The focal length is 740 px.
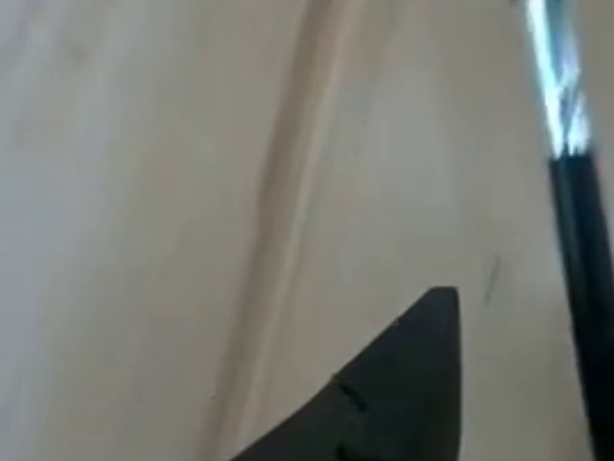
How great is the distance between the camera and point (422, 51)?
132mm

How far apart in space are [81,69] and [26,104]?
1.1cm

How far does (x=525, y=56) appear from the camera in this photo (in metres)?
0.13

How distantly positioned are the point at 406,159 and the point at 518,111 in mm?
22

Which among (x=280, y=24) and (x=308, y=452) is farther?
(x=280, y=24)

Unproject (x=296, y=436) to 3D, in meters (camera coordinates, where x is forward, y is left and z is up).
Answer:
(0.067, 0.001, -0.018)

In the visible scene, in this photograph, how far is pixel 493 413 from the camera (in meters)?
0.12

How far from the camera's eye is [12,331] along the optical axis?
0.14m

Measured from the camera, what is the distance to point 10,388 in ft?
0.45

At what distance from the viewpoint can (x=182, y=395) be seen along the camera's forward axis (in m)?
0.13

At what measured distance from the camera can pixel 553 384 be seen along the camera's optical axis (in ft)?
0.40

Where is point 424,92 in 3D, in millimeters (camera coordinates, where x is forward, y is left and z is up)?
(131, -21, 25)

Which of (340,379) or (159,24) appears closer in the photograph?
(340,379)

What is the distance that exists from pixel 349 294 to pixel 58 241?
0.166 ft

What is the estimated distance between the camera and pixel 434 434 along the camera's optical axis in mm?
77

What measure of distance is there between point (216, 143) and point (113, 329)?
0.117ft

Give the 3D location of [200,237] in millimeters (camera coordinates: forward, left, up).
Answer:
(135, 17, -1)

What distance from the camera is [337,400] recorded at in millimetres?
73

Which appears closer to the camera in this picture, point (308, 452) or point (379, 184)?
point (308, 452)

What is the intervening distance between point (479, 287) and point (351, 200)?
2.7 cm
